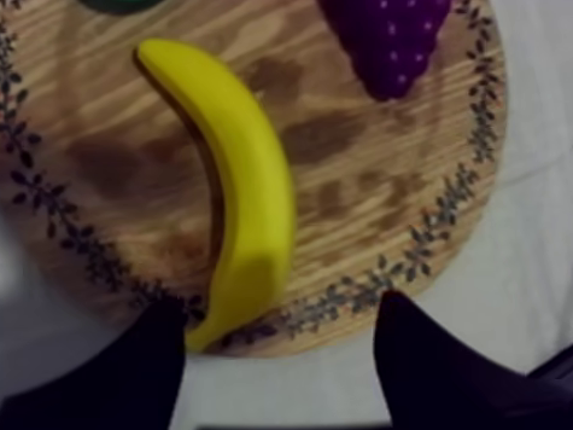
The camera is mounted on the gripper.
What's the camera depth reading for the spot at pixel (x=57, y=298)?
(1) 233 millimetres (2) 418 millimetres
(1) 233 millimetres
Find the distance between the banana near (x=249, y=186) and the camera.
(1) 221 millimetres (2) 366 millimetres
(1) 221 millimetres
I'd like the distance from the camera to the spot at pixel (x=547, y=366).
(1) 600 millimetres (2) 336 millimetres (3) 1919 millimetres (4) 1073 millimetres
(2) 336 millimetres
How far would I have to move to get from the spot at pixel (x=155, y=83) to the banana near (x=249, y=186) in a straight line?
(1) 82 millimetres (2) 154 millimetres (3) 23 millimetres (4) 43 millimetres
(1) 82 millimetres
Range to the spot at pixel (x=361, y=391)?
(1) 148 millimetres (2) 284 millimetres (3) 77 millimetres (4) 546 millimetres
(2) 284 millimetres
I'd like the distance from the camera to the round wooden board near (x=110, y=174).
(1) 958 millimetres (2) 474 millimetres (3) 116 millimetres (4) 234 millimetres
(4) 234 millimetres
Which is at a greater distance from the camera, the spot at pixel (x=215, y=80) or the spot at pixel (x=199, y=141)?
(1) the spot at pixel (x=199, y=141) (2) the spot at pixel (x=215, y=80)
(1) the spot at pixel (x=199, y=141)
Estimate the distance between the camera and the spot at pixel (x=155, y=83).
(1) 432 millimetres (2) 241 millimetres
(2) 241 millimetres
